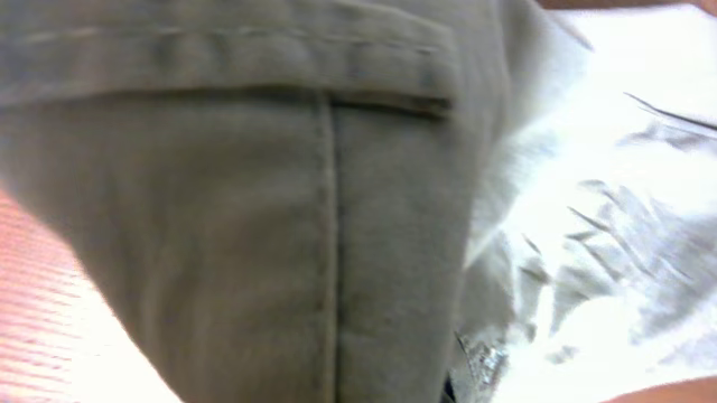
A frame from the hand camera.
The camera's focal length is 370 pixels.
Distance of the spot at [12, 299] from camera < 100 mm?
No
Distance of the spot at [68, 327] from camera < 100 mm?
No
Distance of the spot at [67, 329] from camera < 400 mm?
Yes
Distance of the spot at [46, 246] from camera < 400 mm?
Yes
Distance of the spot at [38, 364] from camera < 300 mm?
Yes
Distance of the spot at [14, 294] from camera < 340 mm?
Yes
